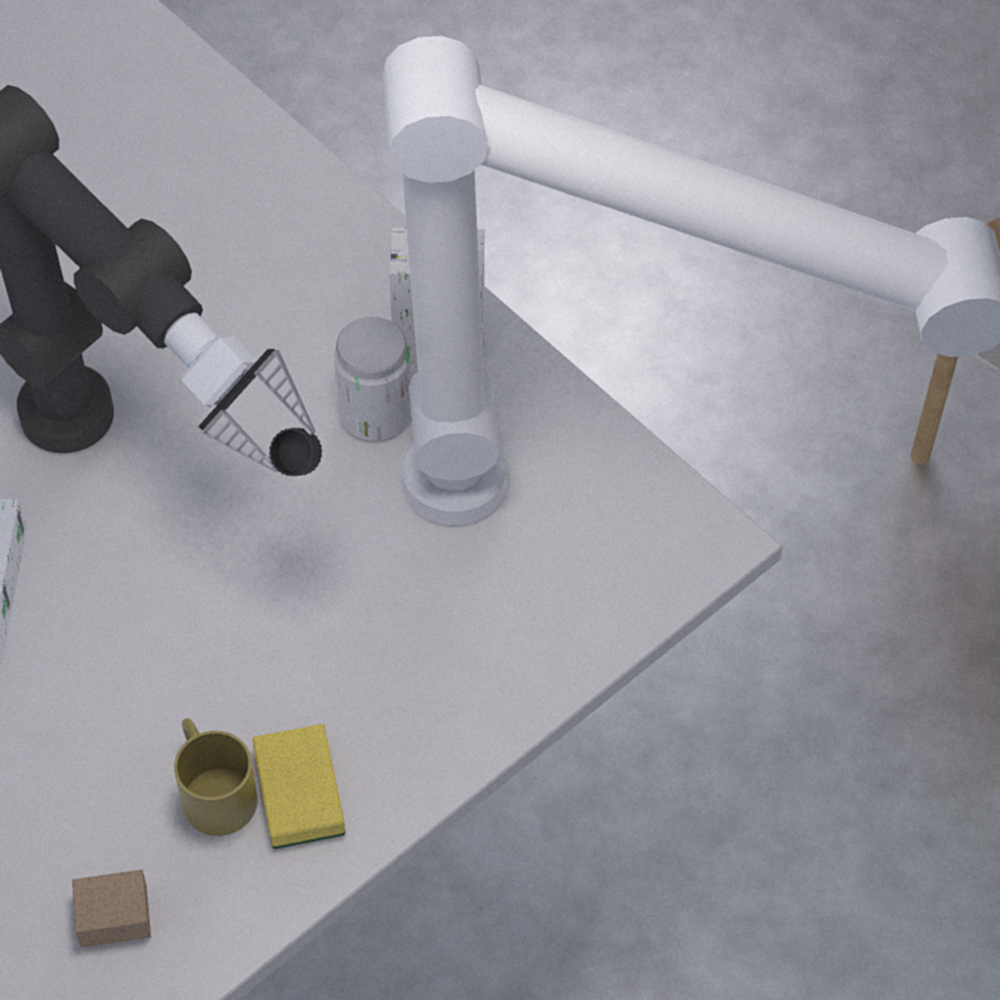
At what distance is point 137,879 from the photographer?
2.313 meters

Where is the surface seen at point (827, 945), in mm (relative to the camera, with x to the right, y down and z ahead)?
(408, 555, 3017)

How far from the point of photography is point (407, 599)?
253.2 centimetres

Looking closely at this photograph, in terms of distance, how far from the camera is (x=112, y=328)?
2.362 m

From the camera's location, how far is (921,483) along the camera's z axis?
11.160 feet

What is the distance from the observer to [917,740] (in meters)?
3.177

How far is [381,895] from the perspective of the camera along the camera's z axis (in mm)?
3048

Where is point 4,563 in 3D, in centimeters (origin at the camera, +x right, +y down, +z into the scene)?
(-50.8, 6.5, 248.4)

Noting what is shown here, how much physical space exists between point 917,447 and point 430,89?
1.492m

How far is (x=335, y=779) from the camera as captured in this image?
93.83 inches

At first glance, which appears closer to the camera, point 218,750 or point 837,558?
point 218,750

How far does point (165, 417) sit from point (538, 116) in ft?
2.366

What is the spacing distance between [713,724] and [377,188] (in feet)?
3.388

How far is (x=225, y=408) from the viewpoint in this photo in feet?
7.649

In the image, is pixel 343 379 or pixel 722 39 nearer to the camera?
pixel 343 379

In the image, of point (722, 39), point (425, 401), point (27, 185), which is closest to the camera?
point (27, 185)

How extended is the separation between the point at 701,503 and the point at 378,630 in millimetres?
378
